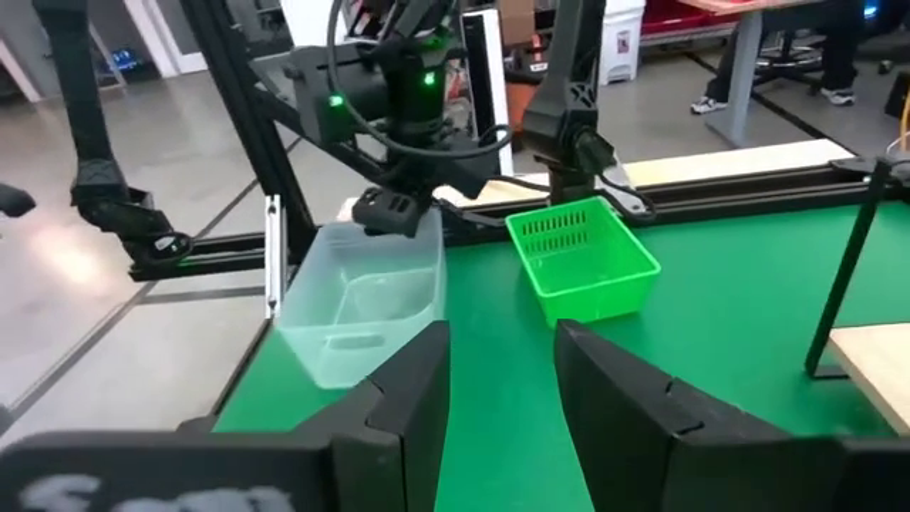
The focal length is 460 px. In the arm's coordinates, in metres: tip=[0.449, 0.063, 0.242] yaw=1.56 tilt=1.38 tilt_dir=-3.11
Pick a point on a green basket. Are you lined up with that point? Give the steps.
Green basket: at (583, 259)
Where the gripper would land if it went straight down: below the picture
Error right in the picture ≈ 0.084 m
Error up in the picture ≈ 0.363 m
Picture right, in the arm's axes = (cos(yaw), sin(yaw)) = (cos(1.56), sin(1.56)) = (0.011, 1.000)
Picture up, in the arm's axes = (-sin(yaw), cos(yaw)) = (-1.000, 0.011)
Move = error right * picture right + error up * picture up = 0.084 * (0.011, 1.000) + 0.363 * (-1.000, 0.011) = (-0.362, 0.088) m
Goal = tip + move = (0.449, 0.063) + (-0.362, 0.088) = (0.087, 0.151) m
Length of the move = sqrt((-0.362)^2 + 0.088^2) = 0.373 m
Lined up (within 0.02 m)? 0.373 >= 0.02, so no
